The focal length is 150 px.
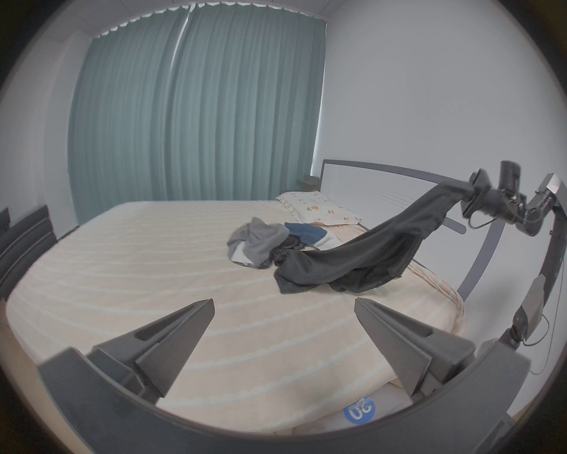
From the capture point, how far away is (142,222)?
2.464ft

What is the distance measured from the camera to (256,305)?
396mm

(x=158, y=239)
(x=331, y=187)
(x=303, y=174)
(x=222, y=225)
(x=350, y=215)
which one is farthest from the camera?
(x=303, y=174)

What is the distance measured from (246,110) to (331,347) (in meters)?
1.88

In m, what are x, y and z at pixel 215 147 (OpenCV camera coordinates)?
(-0.703, -0.827, 1.412)

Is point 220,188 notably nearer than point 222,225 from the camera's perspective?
No

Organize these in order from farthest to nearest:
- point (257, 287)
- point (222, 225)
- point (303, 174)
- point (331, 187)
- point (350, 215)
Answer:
point (303, 174)
point (331, 187)
point (350, 215)
point (222, 225)
point (257, 287)

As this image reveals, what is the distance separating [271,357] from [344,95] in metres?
1.77

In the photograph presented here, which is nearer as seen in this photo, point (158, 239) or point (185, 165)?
point (158, 239)

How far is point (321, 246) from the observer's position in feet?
2.16

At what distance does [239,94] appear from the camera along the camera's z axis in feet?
4.07

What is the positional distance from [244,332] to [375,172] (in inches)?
41.54

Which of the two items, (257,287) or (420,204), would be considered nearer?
(420,204)

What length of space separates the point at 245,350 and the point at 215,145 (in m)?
1.71

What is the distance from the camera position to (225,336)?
0.972 ft

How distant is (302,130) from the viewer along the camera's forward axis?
1.59 meters

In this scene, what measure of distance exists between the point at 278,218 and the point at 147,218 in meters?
0.90

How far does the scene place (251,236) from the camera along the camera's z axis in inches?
23.10

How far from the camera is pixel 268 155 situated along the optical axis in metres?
1.59

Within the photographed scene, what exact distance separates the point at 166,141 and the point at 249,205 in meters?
1.17

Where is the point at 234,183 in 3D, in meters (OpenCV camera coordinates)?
(-0.538, -0.480, 1.611)

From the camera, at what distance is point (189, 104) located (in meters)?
1.15

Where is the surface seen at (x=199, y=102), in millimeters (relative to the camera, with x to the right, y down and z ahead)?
(-848, -1259, 1164)
